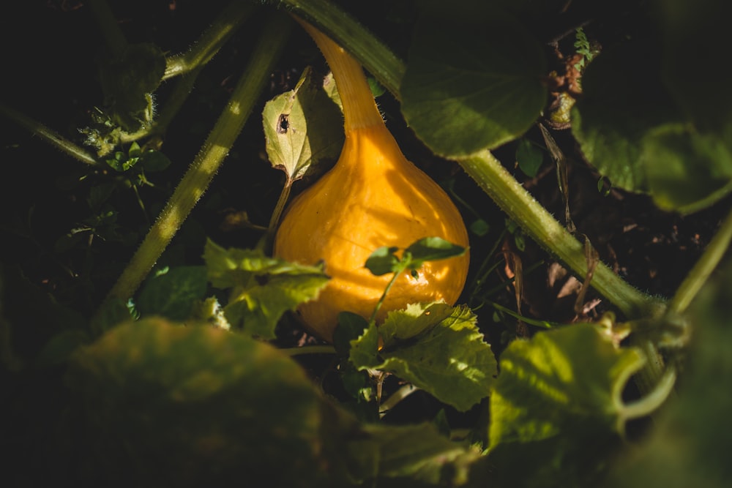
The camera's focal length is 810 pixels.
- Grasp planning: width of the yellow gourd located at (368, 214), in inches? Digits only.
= 4.8
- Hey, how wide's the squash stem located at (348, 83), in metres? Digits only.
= 0.020
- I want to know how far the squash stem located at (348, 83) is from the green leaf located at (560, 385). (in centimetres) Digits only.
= 26.7
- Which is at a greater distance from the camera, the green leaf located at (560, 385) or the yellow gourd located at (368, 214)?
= yellow gourd
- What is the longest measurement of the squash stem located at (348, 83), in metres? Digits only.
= 0.096
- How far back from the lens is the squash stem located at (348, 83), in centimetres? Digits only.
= 59.0
